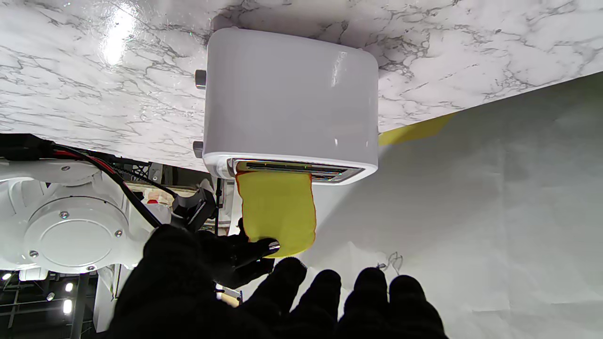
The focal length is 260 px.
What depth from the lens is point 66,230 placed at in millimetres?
219

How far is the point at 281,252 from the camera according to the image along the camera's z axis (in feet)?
1.187

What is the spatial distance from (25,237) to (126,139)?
1.893ft

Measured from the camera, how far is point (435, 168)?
2.413ft

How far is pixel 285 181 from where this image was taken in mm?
360

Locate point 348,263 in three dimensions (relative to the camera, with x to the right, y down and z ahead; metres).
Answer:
(0.172, 0.271, 0.836)

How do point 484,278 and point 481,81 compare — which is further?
point 484,278

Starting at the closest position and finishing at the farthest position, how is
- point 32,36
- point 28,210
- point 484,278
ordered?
point 28,210 → point 32,36 → point 484,278

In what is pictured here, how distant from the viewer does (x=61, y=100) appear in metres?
0.501

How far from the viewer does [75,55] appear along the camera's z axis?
0.370 metres

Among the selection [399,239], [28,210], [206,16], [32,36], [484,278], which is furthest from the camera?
[399,239]

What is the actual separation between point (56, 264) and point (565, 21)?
0.591 meters

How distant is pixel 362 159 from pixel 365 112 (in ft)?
0.201

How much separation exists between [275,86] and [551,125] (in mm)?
632

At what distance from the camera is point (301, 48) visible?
30.6 centimetres

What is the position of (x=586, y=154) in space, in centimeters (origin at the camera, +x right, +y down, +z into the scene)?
(57.5, -5.1, 49.7)

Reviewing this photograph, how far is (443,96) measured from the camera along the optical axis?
0.459 metres

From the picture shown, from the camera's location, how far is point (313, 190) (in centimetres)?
110.4

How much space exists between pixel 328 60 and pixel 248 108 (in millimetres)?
117

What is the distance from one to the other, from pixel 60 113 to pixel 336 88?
61.7 cm

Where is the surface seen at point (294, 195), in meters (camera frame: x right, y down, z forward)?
(-0.002, 0.021, 0.362)

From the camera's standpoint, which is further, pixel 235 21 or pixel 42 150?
pixel 235 21

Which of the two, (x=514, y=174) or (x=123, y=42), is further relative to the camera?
(x=514, y=174)
